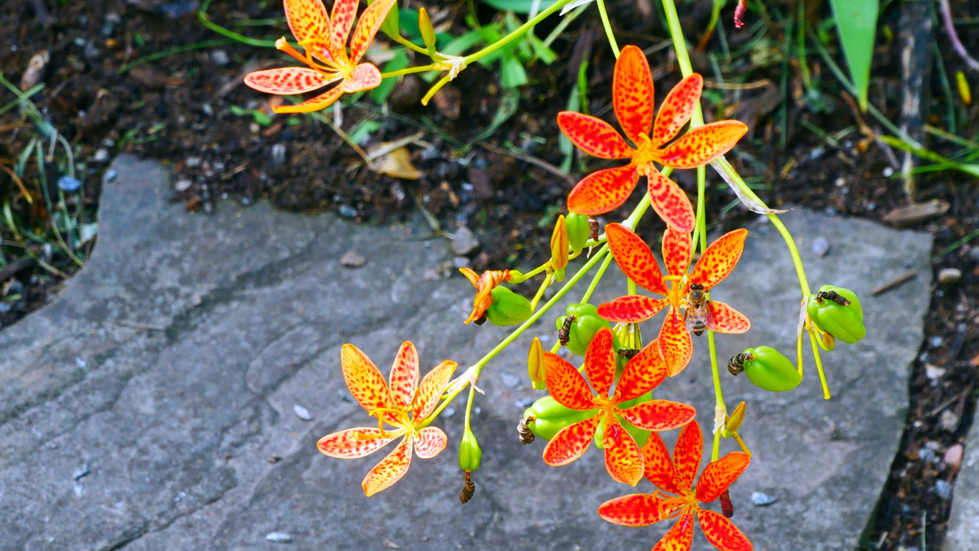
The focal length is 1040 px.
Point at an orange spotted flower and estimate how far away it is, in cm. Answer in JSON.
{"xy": [645, 144], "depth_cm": 28.4}
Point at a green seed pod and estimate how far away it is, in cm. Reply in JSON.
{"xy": [553, 417], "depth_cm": 29.6}
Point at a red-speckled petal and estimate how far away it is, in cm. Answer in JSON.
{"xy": [633, 93], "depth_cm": 27.6}
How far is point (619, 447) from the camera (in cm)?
28.2
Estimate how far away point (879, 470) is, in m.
0.403
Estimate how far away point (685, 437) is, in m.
0.293
